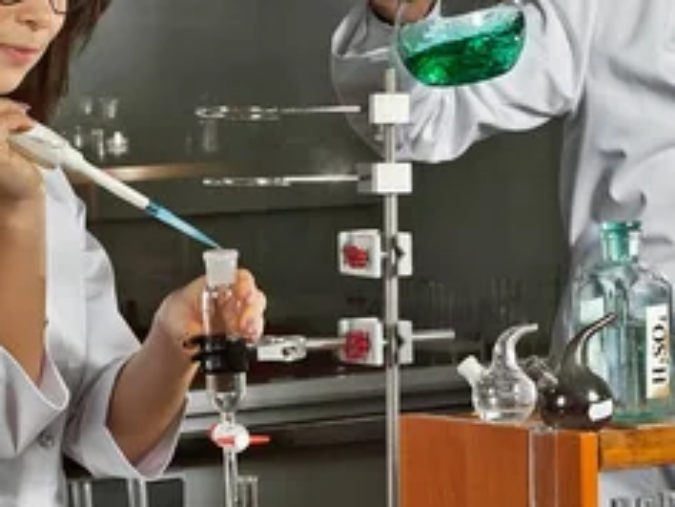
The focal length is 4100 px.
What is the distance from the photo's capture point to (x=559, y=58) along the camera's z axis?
5265 mm

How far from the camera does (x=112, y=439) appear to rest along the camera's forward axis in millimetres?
3970

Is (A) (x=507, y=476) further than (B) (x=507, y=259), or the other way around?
(B) (x=507, y=259)

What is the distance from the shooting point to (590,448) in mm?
3139

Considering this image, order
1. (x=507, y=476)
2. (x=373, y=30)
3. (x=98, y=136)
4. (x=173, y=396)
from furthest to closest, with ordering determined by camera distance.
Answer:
(x=98, y=136) > (x=373, y=30) > (x=173, y=396) > (x=507, y=476)

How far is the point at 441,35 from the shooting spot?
147 inches

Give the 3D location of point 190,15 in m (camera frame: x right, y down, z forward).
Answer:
(-0.23, -0.37, 6.33)

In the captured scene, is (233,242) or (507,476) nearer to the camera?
(507,476)

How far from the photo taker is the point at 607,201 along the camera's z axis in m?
5.34

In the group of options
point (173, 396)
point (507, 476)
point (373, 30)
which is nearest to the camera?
point (507, 476)

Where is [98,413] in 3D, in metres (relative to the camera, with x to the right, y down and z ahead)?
(-0.23, 0.16, 3.97)

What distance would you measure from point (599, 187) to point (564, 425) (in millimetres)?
2196

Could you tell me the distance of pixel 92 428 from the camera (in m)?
3.98

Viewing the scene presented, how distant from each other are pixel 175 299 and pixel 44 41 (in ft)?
0.96

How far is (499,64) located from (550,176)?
9.93 feet

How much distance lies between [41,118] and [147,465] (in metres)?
0.38

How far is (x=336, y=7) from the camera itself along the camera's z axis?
6490 millimetres

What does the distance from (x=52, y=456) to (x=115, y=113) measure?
233 centimetres

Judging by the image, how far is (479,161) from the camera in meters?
6.76

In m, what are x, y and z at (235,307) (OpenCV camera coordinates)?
(-0.09, 0.05, 3.54)

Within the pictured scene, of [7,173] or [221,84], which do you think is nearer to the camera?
[7,173]

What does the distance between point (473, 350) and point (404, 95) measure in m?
2.02

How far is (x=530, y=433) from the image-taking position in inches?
126
